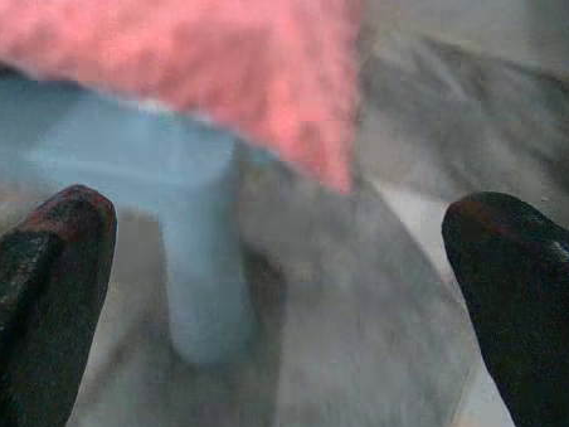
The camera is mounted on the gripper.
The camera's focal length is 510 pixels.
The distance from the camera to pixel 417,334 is 0.581 metres.
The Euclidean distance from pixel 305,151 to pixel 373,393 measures 0.344 metres.
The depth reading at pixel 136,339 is 0.540 metres.
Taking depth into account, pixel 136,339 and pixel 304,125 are 0.357 metres apart.
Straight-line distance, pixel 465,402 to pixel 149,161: 0.428 metres.
